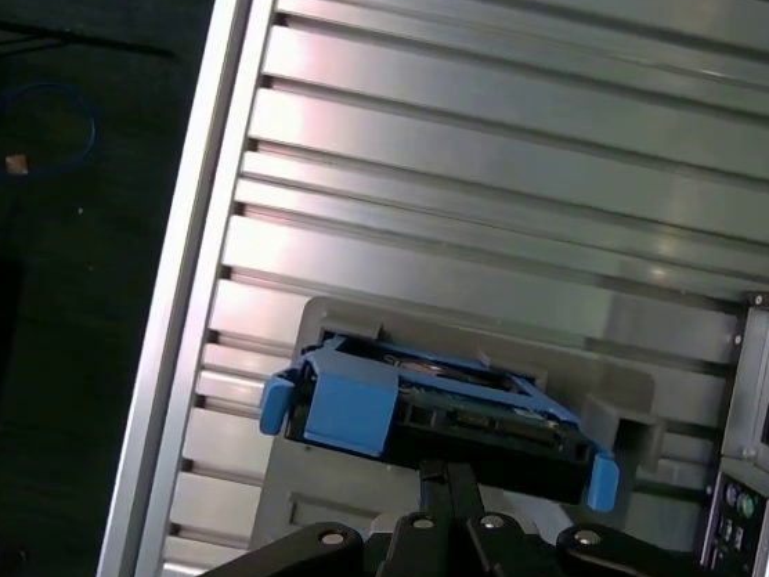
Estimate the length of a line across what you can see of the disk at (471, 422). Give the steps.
Actual span ≈ 11.2 cm
Opposite edges: (272, 376), (613, 456)
Span in pixels = √((613 − 272)² + (456 − 376)²) = 350 px
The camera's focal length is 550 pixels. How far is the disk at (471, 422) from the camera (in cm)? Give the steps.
Depth = focal length × actual span ÷ span in pixels = 550 × 11.2 ÷ 350 = 17.6 cm
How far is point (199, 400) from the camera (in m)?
0.333
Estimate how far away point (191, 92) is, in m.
1.154
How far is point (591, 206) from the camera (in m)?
0.338
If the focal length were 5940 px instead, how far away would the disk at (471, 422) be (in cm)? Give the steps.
Depth = focal length × actual span ÷ span in pixels = 5940 × 11.2 ÷ 350 = 190.1 cm
